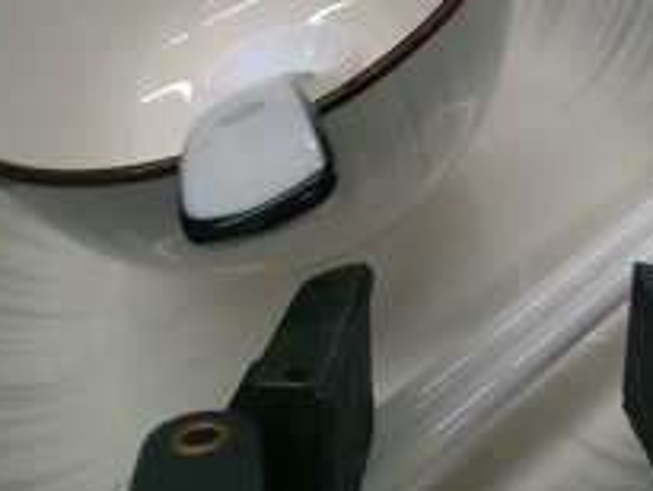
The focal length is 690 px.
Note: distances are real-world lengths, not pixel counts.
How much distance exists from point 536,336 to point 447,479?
0.049 m

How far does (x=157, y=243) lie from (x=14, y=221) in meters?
0.081

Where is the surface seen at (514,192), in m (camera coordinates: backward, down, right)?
(-0.162, -0.013, 0.045)

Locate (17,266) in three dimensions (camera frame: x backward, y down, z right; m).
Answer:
(-0.180, 0.005, -0.074)

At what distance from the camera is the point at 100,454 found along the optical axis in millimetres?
153

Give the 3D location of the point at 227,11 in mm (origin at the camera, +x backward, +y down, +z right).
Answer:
(-179, -57, -23)

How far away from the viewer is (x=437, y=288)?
15.5cm

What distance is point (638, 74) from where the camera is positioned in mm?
156

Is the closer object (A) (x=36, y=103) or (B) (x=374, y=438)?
(B) (x=374, y=438)

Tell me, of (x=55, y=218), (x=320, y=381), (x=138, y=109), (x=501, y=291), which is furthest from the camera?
(x=138, y=109)

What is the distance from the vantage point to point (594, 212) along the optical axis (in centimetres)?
15.2

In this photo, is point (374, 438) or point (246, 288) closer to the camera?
point (374, 438)

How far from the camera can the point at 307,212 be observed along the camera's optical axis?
7.3 cm

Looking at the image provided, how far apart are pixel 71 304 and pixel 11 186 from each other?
69mm

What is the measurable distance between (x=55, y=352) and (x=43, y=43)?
2.72 inches

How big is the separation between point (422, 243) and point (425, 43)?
67 mm

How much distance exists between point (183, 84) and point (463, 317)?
0.088 m

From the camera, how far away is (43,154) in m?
0.148

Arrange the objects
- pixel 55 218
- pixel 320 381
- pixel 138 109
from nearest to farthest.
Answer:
1. pixel 320 381
2. pixel 55 218
3. pixel 138 109

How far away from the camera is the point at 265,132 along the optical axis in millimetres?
81

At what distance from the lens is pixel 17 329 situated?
172 mm

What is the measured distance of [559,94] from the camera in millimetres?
171

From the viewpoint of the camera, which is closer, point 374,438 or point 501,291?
point 374,438
